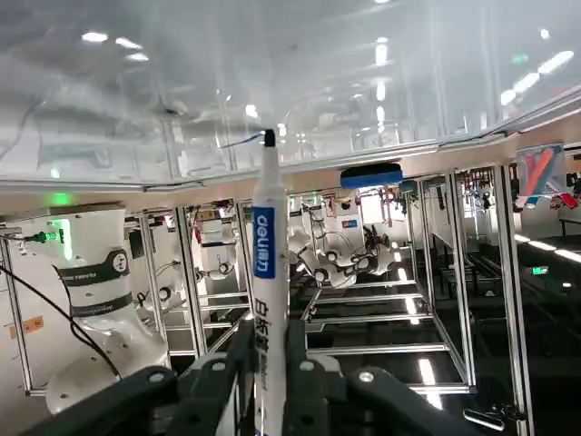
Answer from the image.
Operator: What's the range from the camera to point <497, 200>? No need to be exact.
Robot: Roughly 1107 millimeters from the viewpoint.
Operator: Point <259, 211> vs point <165, 129>: is the first one nearer the camera? (yes/no)
Robot: Yes
Operator: Point <14, 148> — depth? No need to be exact.
Robot: I'd say 139 millimeters.
Operator: Tell me the distance from the camera to point <85, 73>. No need to be exact.
Robot: About 88 millimeters.
Operator: Does point <438, 101> or point <118, 262> sit farther from the camera?
Robot: Point <118, 262> is the more distant one.
Operator: What is the Euclidean distance between point <85, 73> and point <14, 148>? No need to be exact.
Robot: Straight line: 78 millimeters.
Operator: From point <259, 211>, how far is point <118, 262>? No need to be exact.
Robot: Just about 670 millimeters.
